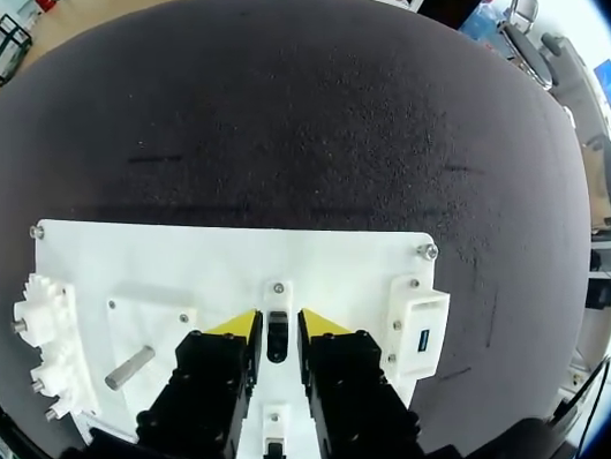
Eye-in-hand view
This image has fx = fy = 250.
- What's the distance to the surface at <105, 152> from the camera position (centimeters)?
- About 12.0 centimeters from the camera.
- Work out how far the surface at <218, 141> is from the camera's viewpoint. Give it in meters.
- Estimated at 0.130 meters.
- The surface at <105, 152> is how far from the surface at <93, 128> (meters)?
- 0.030 meters or so.
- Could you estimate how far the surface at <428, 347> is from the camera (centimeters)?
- It's 10.9 centimeters away.
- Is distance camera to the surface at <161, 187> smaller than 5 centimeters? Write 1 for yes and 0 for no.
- 0
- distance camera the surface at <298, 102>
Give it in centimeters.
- Close to 13.6 centimeters.
